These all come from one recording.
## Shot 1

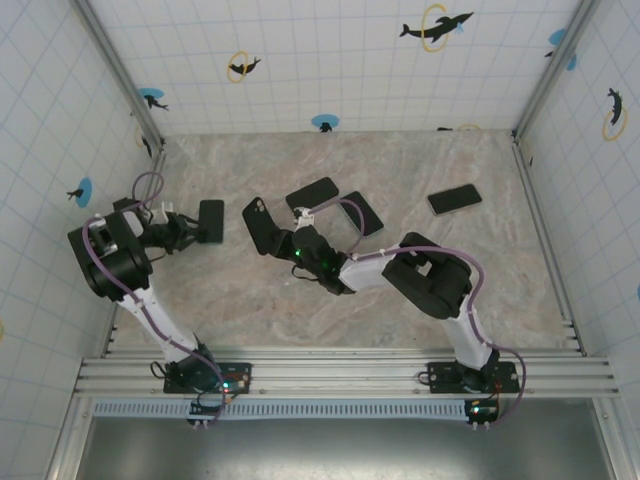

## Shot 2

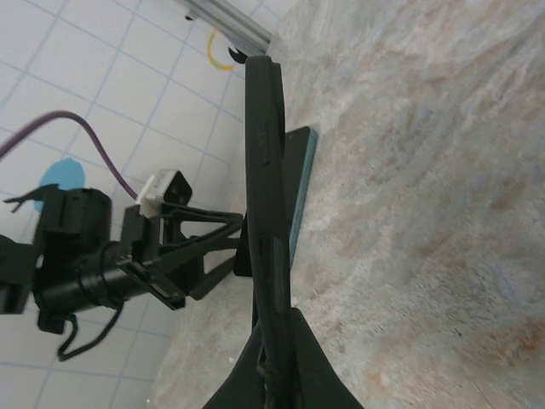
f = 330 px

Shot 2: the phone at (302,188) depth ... 0.292 meters
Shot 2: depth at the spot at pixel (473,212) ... 0.163 meters
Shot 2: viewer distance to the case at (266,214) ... 0.083 meters
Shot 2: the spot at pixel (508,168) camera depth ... 0.156 meters
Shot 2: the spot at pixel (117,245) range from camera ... 0.307 meters
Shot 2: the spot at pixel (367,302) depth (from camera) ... 0.195 meters
